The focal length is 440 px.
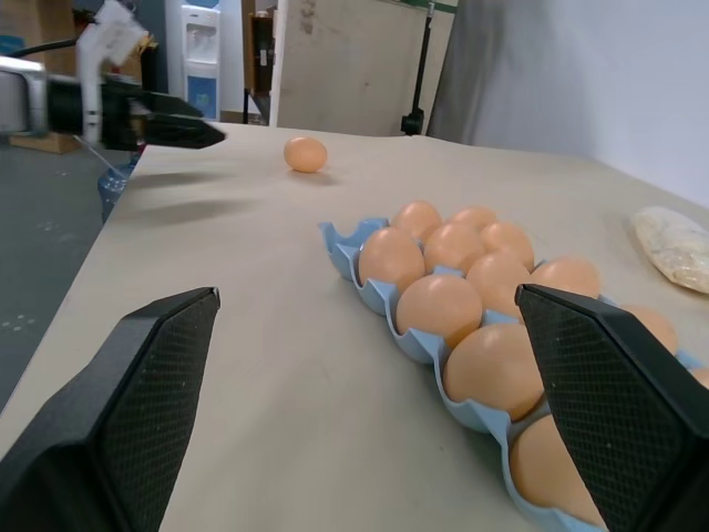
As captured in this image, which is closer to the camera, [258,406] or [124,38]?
[258,406]

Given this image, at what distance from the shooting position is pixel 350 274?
29.7cm

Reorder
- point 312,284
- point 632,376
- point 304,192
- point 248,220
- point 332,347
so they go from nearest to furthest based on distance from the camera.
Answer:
point 632,376
point 332,347
point 312,284
point 248,220
point 304,192

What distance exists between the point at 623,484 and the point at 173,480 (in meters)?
0.07

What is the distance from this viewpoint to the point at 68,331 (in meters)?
0.23

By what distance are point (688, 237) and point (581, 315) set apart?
44.0 centimetres

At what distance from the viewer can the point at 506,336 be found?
20.0 centimetres

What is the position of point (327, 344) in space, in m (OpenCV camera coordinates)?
(-0.012, 0.046, 0.251)

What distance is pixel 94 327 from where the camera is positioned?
0.23m

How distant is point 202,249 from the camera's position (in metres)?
0.32

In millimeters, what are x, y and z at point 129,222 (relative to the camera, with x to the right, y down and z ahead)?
(-172, -33, 341)

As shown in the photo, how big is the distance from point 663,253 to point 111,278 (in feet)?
1.53

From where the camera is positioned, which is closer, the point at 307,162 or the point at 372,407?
the point at 372,407

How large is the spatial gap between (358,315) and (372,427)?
0.296 ft

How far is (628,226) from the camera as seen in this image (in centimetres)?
52.7

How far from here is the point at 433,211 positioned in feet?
1.10

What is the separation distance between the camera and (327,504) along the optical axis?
16.6 cm

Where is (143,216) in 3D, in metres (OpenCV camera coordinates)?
(-0.166, -0.039, 0.352)

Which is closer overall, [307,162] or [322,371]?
[322,371]

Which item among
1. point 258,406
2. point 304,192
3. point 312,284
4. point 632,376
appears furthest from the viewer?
point 304,192

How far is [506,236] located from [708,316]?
0.648 ft

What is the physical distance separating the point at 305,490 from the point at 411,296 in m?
0.11

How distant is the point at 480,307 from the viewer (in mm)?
230
